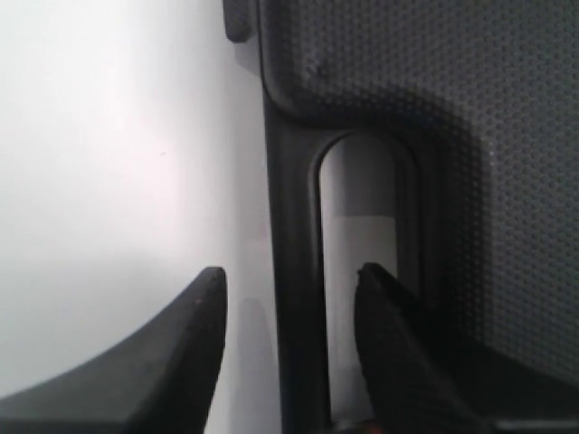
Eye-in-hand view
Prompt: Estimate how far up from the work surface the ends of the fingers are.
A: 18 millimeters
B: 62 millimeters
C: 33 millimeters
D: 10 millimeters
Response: C

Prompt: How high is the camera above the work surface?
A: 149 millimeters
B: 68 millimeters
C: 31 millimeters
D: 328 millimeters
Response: A

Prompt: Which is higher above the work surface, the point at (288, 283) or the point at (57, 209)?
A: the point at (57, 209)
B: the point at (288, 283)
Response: B

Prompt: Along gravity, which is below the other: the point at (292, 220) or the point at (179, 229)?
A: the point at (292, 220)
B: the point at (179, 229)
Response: B

